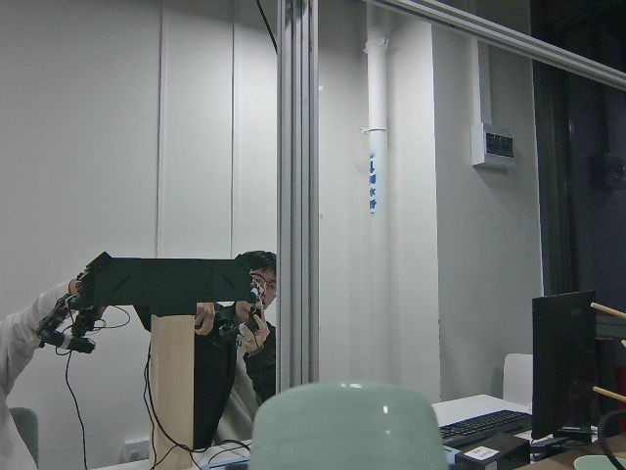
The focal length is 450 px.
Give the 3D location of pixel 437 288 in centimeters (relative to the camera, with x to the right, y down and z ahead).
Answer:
(70.3, 28.7, 257.5)

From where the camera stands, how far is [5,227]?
2195 millimetres

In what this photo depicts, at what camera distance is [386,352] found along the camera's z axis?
9.316 feet

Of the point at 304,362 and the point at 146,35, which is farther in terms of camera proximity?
the point at 146,35

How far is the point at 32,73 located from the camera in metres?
2.288

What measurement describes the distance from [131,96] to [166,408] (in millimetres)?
1904

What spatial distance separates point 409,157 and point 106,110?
5.741 ft

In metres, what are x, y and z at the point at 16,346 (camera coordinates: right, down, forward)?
(-0.790, 0.288, 1.203)

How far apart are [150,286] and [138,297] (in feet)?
0.127

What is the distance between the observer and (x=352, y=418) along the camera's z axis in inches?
4.51

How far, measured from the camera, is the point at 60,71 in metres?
2.348

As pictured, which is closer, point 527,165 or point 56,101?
point 56,101

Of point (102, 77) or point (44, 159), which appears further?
point (102, 77)

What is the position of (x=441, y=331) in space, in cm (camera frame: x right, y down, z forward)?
(72.3, 53.0, 257.0)

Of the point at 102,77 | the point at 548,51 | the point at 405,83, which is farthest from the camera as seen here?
the point at 405,83

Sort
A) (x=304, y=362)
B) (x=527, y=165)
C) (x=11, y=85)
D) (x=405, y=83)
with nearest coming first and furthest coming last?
(x=304, y=362), (x=11, y=85), (x=405, y=83), (x=527, y=165)

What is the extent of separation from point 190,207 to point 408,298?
1401 millimetres

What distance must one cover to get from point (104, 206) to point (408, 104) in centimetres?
186.6

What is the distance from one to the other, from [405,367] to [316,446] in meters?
2.814

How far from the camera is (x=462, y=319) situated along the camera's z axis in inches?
104.55

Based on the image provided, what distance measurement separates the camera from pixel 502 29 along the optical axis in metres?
1.054

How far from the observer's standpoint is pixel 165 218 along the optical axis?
2.528 metres

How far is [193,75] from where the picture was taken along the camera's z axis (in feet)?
8.715
